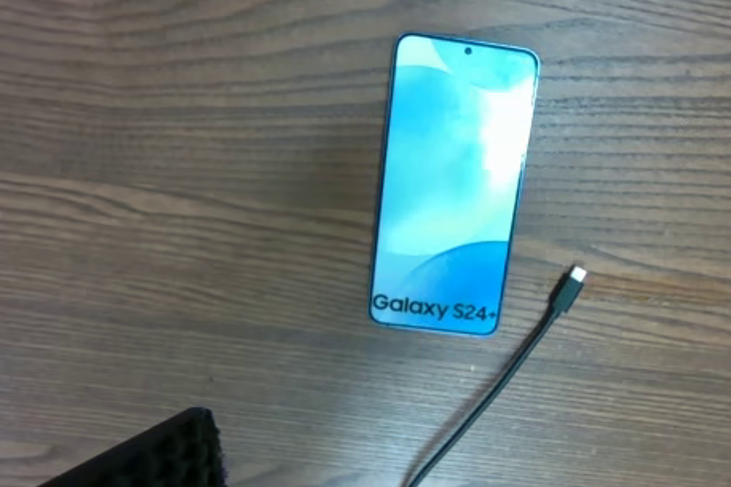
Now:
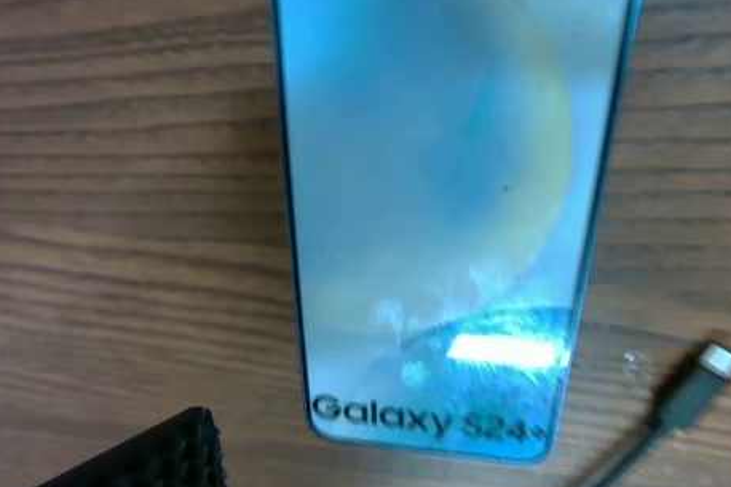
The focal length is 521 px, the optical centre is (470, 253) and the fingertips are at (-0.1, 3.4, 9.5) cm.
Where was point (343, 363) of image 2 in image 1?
[394, 273]
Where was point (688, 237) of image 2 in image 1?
[560, 211]
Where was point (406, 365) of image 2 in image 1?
[426, 275]
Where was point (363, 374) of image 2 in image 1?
[403, 280]
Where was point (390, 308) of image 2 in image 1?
[423, 240]
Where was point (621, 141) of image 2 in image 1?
[528, 165]
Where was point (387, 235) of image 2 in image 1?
[426, 201]
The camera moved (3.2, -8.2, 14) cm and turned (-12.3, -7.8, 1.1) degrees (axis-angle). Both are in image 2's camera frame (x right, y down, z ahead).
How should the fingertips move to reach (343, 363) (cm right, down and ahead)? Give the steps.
Same point in image 1: (394, 273)
Lens distortion: small
With the camera's turn undone = (394, 273) rotated by (12.3, 7.8, -1.1) degrees = (464, 161)
Parallax in y = 161 - 363 = -202 px
Pixels from centre = 161 - 253 = -92 px
Depth = (focal length * move down - pixels from centre * move ahead) / parallax = (521 * (-8.2) - (-92) * 14) / (-202) = (-4272.2 - (-1288)) / (-202) = -2984.2 / (-202) = 14.8 cm
Right of the camera = (x - centre x) * depth / focal length = (343 - 470) * 14.8 / 521 = -3.6 cm
Down from the camera = (y - centre y) * depth / focal length = (363 - 253) * 14.8 / 521 = 3.1 cm
Offset = (right, down, depth) - fingertips = (-3.6, 3.1, 14.8) - (-0.1, 3.4, 9.5) = (-3.5, -0.3, 5.3) cm
Between the fingers? no
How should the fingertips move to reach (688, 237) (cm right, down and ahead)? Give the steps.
Same point in image 1: (560, 211)
Lens distortion: small
With the camera's turn undone = (560, 211) rotated by (12.3, 7.8, -1.1) degrees = (639, 88)
Parallax in y = 88 - 237 = -149 px
Pixels from centre = 88 - 253 = -165 px
Depth = (focal length * move down - pixels from centre * move ahead) / parallax = (521 * (-8.2) - (-165) * 14) / (-149) = (-4272.2 - (-2310)) / (-149) = -1962.2 / (-149) = 13.2 cm
Right of the camera = (x - centre x) * depth / focal length = (688 - 470) * 13.2 / 521 = 5.5 cm
Down from the camera = (y - centre y) * depth / focal length = (237 - 253) * 13.2 / 521 = -0.4 cm
Offset = (right, down, depth) - fingertips = (5.5, -0.4, 13.2) - (-0.1, 3.4, 9.5) = (5.6, -3.8, 3.7) cm
Between the fingers? no
